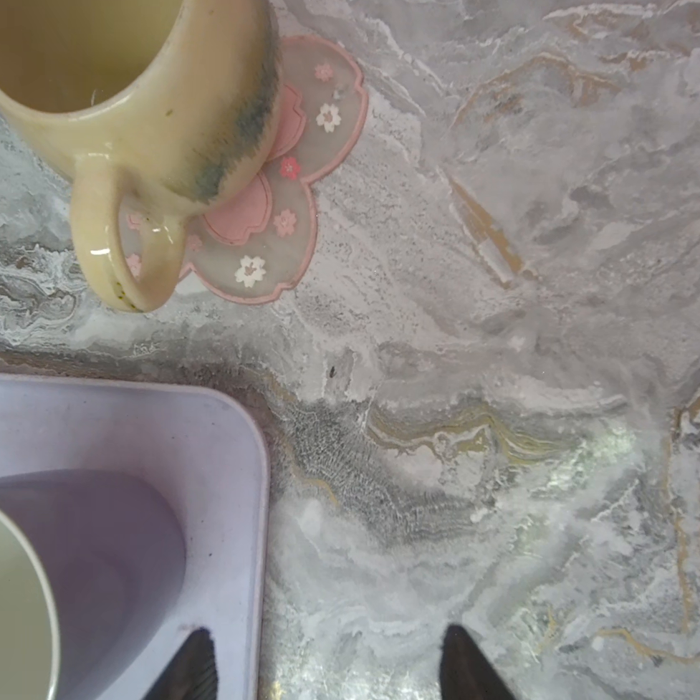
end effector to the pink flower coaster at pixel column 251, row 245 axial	169 mm.
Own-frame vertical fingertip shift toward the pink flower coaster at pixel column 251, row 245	Up.
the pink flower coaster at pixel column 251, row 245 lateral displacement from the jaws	Left: 32 mm.
